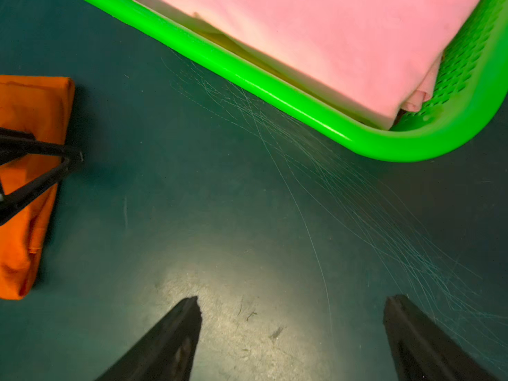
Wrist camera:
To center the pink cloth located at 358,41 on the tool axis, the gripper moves 0.05 meters right and 0.10 meters up.
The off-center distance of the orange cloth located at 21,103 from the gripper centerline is 0.28 meters left.
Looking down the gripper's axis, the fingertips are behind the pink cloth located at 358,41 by 0.15 meters.
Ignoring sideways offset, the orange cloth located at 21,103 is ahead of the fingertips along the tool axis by 0.18 meters.
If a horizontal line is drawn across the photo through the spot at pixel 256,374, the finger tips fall above it.
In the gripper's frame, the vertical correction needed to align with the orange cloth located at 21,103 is 0.05 meters up.
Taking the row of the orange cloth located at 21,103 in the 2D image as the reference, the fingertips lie below it.
